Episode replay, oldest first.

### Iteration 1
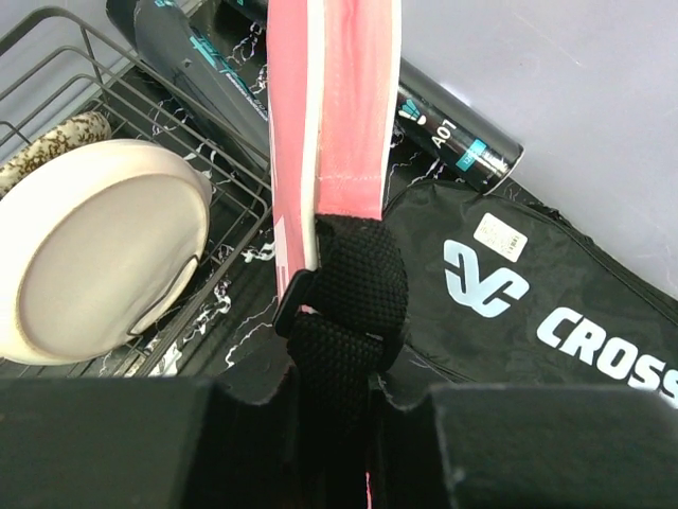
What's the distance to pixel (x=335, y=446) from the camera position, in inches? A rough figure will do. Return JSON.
{"answer_in": 4}

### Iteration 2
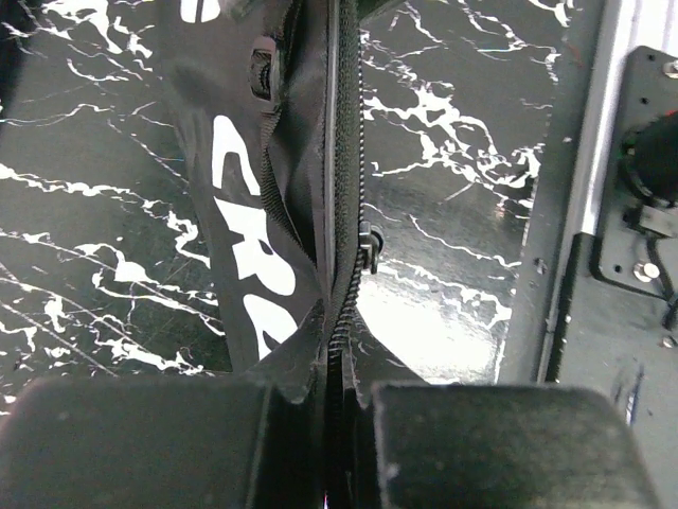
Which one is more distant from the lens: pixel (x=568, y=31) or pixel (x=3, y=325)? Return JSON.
{"answer": "pixel (x=568, y=31)"}
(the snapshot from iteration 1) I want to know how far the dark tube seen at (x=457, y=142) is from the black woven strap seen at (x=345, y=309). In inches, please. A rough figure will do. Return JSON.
{"answer_in": 16}
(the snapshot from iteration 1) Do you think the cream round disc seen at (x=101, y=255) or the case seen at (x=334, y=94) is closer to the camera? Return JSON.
{"answer": "case"}
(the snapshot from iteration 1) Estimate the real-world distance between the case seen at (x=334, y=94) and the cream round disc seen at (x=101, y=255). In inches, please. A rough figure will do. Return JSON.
{"answer_in": 10}
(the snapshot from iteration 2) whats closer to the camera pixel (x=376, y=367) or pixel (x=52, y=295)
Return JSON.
{"answer": "pixel (x=376, y=367)"}
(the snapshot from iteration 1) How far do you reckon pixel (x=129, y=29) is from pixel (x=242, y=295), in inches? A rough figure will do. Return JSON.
{"answer_in": 11}
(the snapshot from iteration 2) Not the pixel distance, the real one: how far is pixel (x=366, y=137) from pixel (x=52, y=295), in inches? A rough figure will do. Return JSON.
{"answer_in": 9}
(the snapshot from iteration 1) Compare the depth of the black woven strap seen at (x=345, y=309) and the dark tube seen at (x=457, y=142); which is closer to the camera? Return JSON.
{"answer": "black woven strap"}
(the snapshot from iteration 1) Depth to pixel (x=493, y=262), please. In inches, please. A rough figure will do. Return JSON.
{"answer_in": 19}
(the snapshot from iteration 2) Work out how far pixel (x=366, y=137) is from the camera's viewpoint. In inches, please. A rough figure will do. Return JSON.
{"answer_in": 12}
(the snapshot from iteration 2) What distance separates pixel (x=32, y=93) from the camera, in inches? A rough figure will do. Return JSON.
{"answer_in": 11}
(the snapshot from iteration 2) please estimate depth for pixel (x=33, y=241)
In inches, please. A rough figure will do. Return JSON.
{"answer_in": 10}
